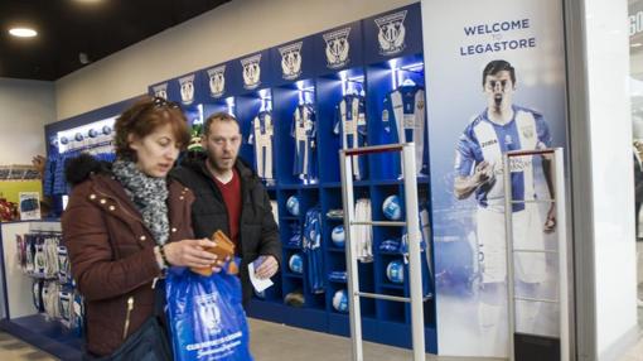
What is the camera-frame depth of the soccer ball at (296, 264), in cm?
516.0
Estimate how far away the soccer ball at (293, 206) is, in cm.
521.1
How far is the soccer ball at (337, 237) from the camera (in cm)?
473.8
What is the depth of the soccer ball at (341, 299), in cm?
469.5
